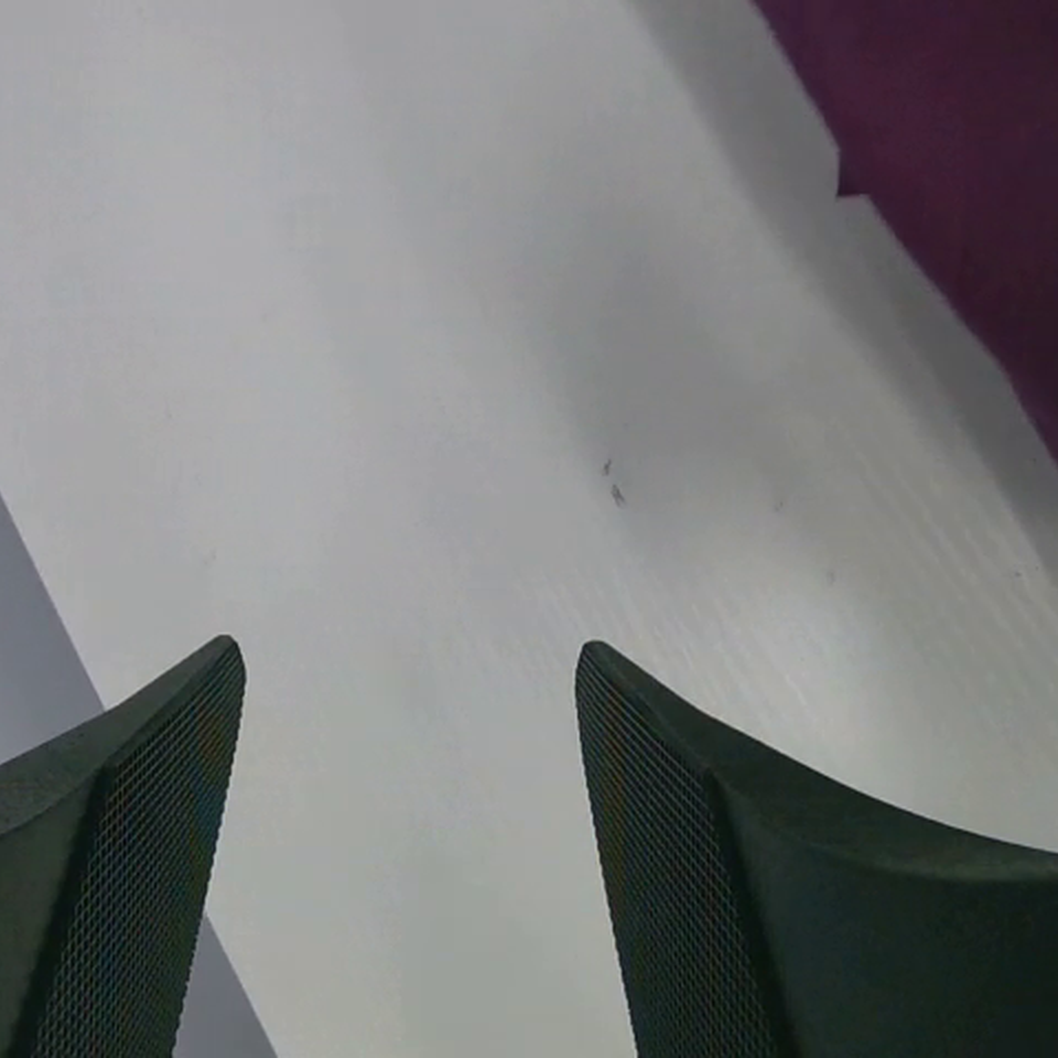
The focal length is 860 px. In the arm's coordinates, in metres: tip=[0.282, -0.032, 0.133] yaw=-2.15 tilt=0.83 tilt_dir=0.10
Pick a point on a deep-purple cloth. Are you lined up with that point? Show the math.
Deep-purple cloth: pixel (962, 109)
Where the gripper would land, going straight down: (652, 521)
Offset right in the picture ≈ 0.062 m
Offset up in the picture ≈ 0.100 m
Picture right, in the arm's axes = (cos(yaw), sin(yaw)) = (cos(-2.15), sin(-2.15)) = (-0.547, -0.837)
Picture up, in the arm's axes = (-sin(yaw), cos(yaw)) = (0.837, -0.547)
Move = offset right * picture right + offset up * picture up = 0.062 * (-0.547, -0.837) + 0.100 * (0.837, -0.547) = (0.050, -0.107) m
Target = tip + move = (0.282, -0.032) + (0.050, -0.107) = (0.332, -0.139) m
Length of the move = sqrt(0.050^2 + (-0.107)^2) = 0.118 m
Lined up (within 0.02 m)? 0.118 >= 0.02, so no
